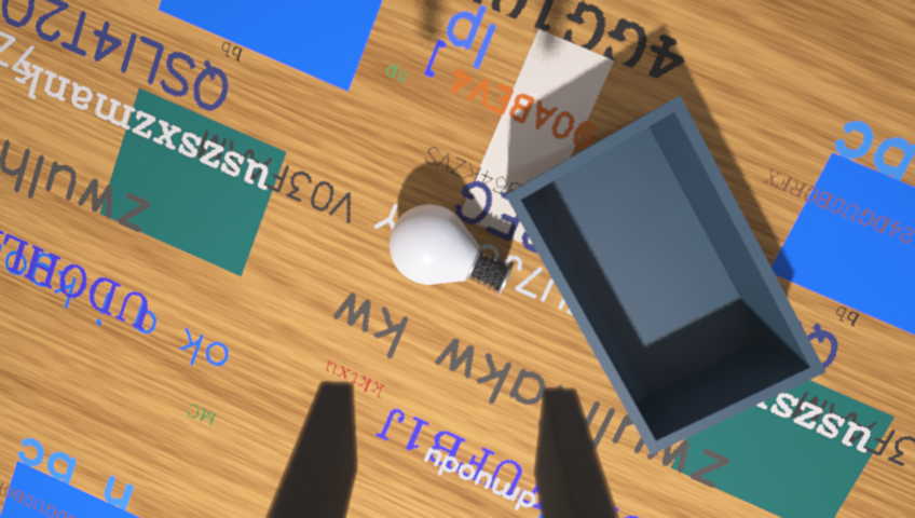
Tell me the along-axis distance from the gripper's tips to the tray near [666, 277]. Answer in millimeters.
110

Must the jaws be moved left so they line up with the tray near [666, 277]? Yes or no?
no

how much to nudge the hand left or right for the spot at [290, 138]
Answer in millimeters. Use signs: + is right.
-65

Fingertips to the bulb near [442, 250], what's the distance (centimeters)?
9.7

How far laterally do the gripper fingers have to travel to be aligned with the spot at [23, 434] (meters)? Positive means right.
-0.195

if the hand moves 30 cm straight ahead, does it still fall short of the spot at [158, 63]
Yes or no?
no

